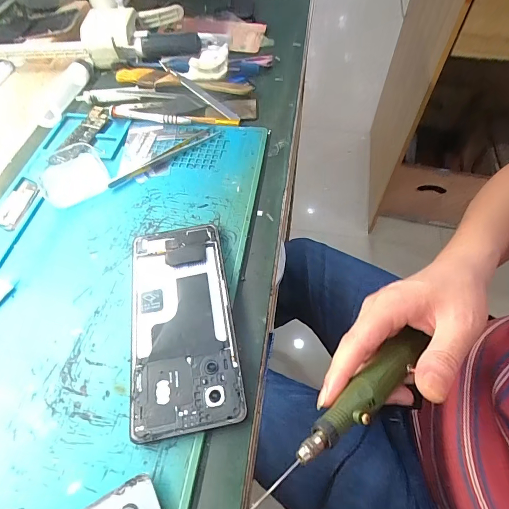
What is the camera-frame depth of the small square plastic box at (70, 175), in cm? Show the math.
Opposite edges: (41, 189), (103, 162)
Actual size parallel to the image plane: about 6.9 cm
Apparent size = sqrt((103 - 41)^2 + (189 - 162)^2) = 68 px
Focal length: about 340 px
Depth = focal length * actual size / apparent size = 340 * 6.9 / 68 = 34.5 cm
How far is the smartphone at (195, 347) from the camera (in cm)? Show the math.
Opposite edges: (160, 233), (191, 434)
Actual size parallel to the image plane: about 15.5 cm
Apparent size = sqrt((191 - 160)^2 + (434 - 233)^2) = 203 px
Depth = focal length * actual size / apparent size = 340 * 15.5 / 203 = 26.0 cm
